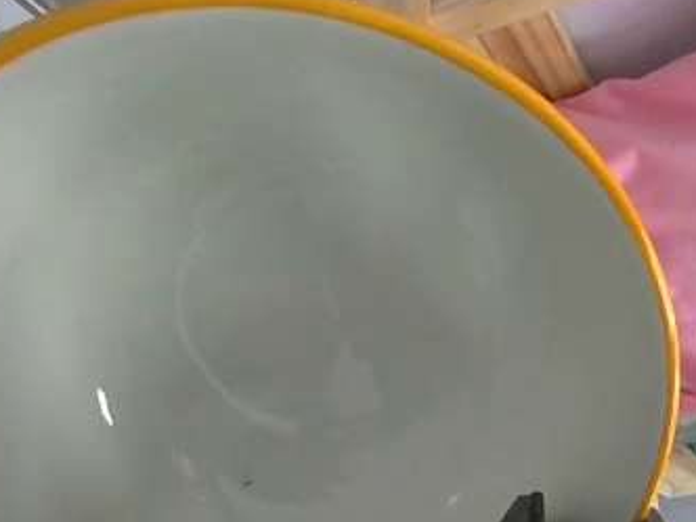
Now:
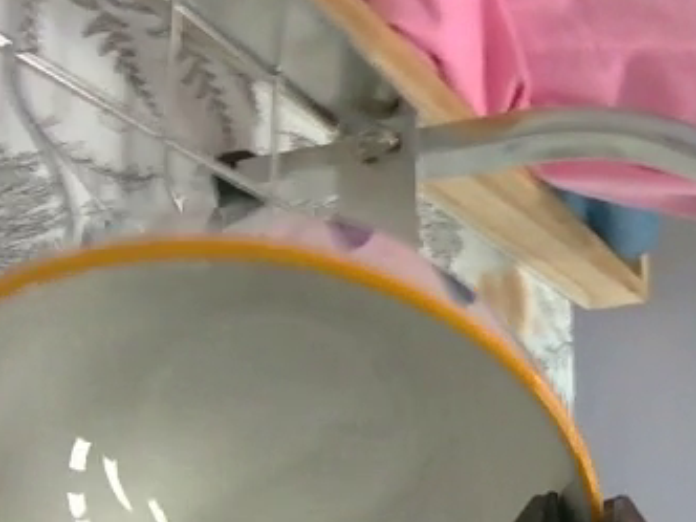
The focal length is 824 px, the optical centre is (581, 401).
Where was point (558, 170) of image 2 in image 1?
hidden
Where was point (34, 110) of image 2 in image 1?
hidden
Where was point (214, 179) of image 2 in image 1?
hidden
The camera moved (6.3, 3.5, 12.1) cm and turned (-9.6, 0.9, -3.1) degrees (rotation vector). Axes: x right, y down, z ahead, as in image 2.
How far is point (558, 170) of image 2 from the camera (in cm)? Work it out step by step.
In image 1: hidden, so can't triangulate
Depth by eye ≈ 41.3 cm
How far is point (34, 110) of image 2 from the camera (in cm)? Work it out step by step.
In image 1: hidden, so can't triangulate
Depth by eye ≈ 21.2 cm
